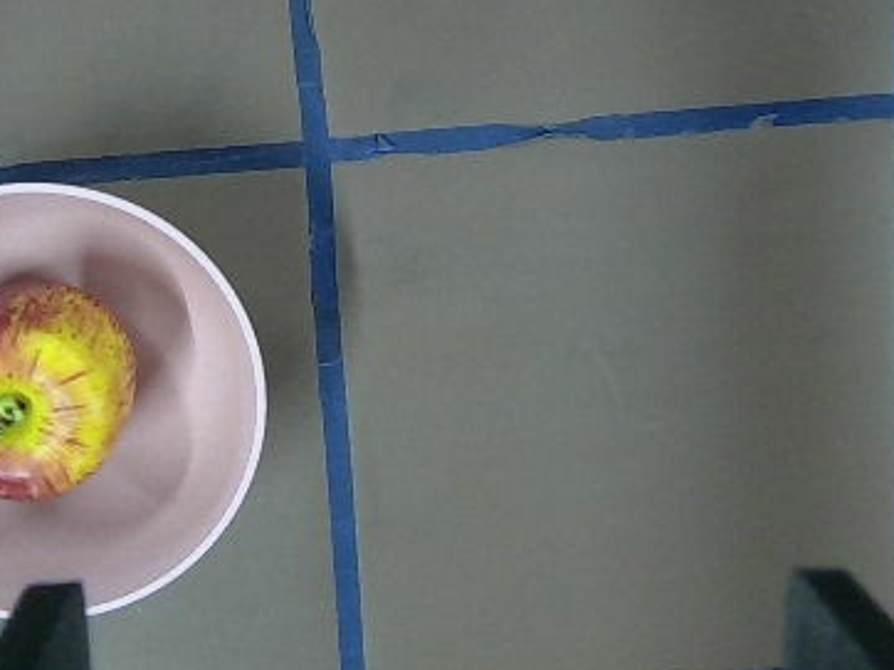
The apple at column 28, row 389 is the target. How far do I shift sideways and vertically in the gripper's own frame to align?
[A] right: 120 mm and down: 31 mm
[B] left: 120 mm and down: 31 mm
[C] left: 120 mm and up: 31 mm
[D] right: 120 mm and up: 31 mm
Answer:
B
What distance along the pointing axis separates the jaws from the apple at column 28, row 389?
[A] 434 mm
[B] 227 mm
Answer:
B
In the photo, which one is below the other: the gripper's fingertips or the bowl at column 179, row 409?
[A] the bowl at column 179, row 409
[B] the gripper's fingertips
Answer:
B
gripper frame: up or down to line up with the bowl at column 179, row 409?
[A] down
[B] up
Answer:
A
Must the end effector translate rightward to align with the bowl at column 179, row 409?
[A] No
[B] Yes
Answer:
A
